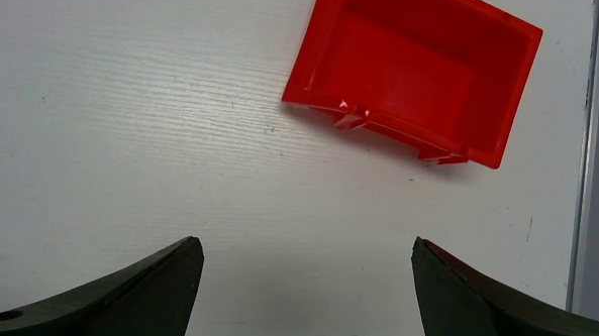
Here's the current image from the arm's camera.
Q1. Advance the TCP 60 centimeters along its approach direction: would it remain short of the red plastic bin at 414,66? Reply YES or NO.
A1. NO

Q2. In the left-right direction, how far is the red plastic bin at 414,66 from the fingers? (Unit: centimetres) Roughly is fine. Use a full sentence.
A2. Centering the tool tip on the red plastic bin at 414,66 calls for a sideways translation of 9 centimeters to the right.

